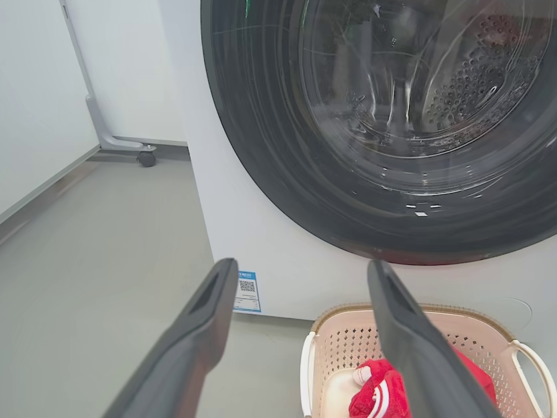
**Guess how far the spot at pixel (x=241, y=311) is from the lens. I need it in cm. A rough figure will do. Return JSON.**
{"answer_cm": 60}

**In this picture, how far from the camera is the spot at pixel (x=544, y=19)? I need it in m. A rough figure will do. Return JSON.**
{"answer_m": 0.29}

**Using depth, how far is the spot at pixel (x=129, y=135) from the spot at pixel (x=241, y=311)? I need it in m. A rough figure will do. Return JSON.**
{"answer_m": 0.73}

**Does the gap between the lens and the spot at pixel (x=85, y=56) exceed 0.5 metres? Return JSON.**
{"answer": true}

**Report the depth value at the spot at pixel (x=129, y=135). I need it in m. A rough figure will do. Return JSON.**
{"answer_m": 1.06}

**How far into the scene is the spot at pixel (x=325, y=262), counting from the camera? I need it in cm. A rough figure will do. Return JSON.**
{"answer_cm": 49}

